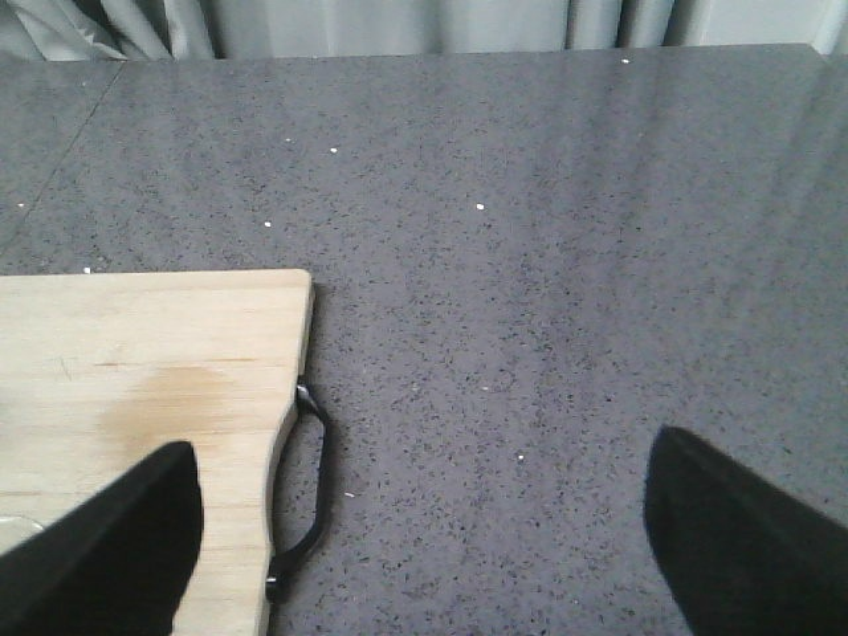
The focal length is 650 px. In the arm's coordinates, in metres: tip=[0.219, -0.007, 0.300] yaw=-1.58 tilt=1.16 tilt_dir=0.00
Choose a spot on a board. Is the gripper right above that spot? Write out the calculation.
Board: pixel (122, 365)
Going straight down, the gripper lands: below the image
Offset right in the image ≈ -0.170 m
Offset up in the image ≈ 0.172 m
Image right, in the arm's axes = (cos(yaw), sin(yaw)) = (cos(-1.58), sin(-1.58)) = (-0.009, -1.000)
Image up, in the arm's axes = (-sin(yaw), cos(yaw)) = (1.000, -0.009)
Move = offset right × image right + offset up × image up = -0.170 × (-0.009, -1.000) + 0.172 × (1.000, -0.009) = (0.174, 0.168) m
Goal = tip + move = (0.219, -0.007) + (0.174, 0.168) = (0.393, 0.161) m
Distance to move = √(0.174² + 0.168²) = 0.242 m
Lined up (within 0.02 m)? 0.242 ≥ 0.02, so no
